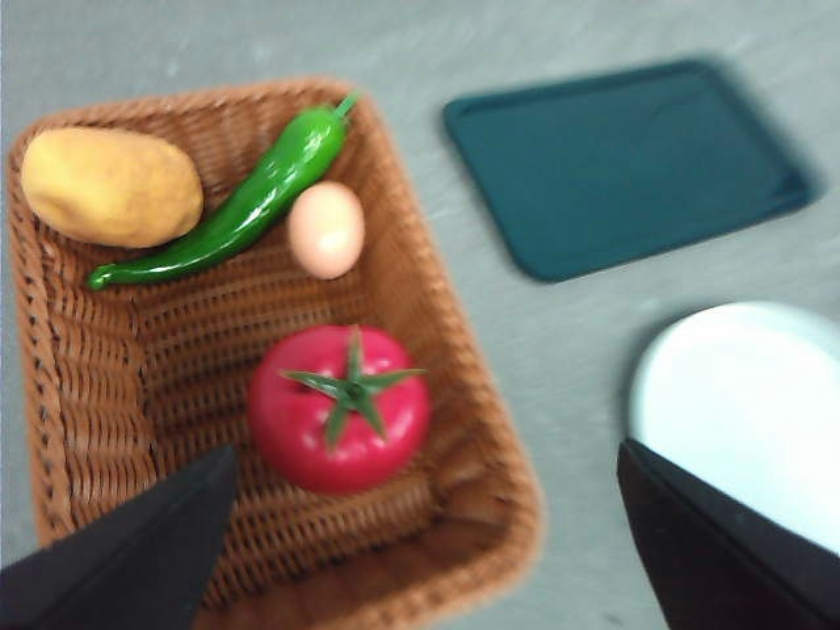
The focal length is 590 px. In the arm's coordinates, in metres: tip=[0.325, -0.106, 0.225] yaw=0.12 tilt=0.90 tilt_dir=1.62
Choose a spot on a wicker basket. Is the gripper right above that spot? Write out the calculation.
Wicker basket: pixel (138, 370)
Spot straight below the gripper: (399, 571)
Gap right in the image ~ -0.139 m
Gap up in the image ~ 0.099 m
Image right, in the arm's axes = (cos(yaw), sin(yaw)) = (cos(0.12), sin(0.12)) = (0.993, 0.120)
Image up, in the arm's axes = (-sin(yaw), cos(yaw)) = (-0.120, 0.993)
Move = gap right * image right + gap up * image up = -0.139 * (0.993, 0.120) + 0.099 * (-0.120, 0.993) = (-0.150, 0.082) m
Goal = tip + move = (0.325, -0.106) + (-0.150, 0.082) = (0.175, -0.024) m
Length of the move = sqrt((-0.150)**2 + 0.082**2) = 0.171 m
Lined up (within 0.02 m)? 0.171 >= 0.02, so no
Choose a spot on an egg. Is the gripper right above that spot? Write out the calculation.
Egg: pixel (328, 217)
Spot straight below the gripper: (399, 571)
Gap right in the image ~ -0.045 m
Gap up in the image ~ 0.178 m
Image right, in the arm's axes = (cos(yaw), sin(yaw)) = (cos(0.12), sin(0.12)) = (0.993, 0.120)
Image up, in the arm's axes = (-sin(yaw), cos(yaw)) = (-0.120, 0.993)
Move = gap right * image right + gap up * image up = -0.045 * (0.993, 0.120) + 0.178 * (-0.120, 0.993) = (-0.066, 0.171) m
Goal = tip + move = (0.325, -0.106) + (-0.066, 0.171) = (0.259, 0.065) m
Length of the move = sqrt((-0.066)**2 + 0.171**2) = 0.183 m
Lined up (within 0.02 m)? 0.183 >= 0.02, so no
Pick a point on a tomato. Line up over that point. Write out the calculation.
Tomato: pixel (336, 399)
Spot straight below the gripper: (399, 571)
Gap right in the image ~ -0.031 m
Gap up in the image ~ 0.063 m
Image right, in the arm's axes = (cos(yaw), sin(yaw)) = (cos(0.12), sin(0.12)) = (0.993, 0.120)
Image up, in the arm's axes = (-sin(yaw), cos(yaw)) = (-0.120, 0.993)
Move = gap right * image right + gap up * image up = -0.031 * (0.993, 0.120) + 0.063 * (-0.120, 0.993) = (-0.038, 0.059) m
Goal = tip + move = (0.325, -0.106) + (-0.038, 0.059) = (0.287, -0.047) m
Length of the move = sqrt((-0.038)**2 + 0.059**2) = 0.070 m
Lined up before the move (within 0.02 m)? 0.070 >= 0.02, so no
